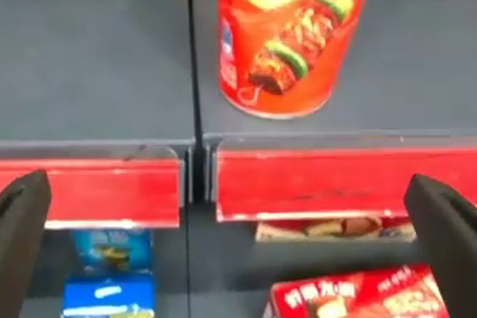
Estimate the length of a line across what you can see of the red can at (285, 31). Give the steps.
Physical span ≈ 6.0 cm
Edge pixels: (222, 31), (352, 31)
Span in pixels = 352 - 222 = 130 px
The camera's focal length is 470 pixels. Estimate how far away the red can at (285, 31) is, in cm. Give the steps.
Depth = focal length * physical span / span in pixels = 470 * 6.0 / 130 = 21.7 cm
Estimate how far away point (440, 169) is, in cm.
24.6
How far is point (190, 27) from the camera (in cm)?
29.5
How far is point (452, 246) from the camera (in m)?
0.103
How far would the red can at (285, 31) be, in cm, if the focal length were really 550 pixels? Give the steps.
Depth = focal length * physical span / span in pixels = 550 * 6.0 / 130 = 25.4 cm
